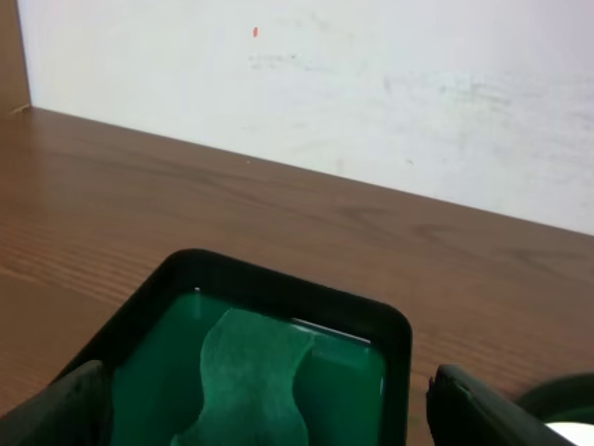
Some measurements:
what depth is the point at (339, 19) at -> 51.9 cm
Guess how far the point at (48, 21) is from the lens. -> 59.0 cm
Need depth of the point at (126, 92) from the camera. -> 61.7 cm
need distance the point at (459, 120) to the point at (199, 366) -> 43.2 cm
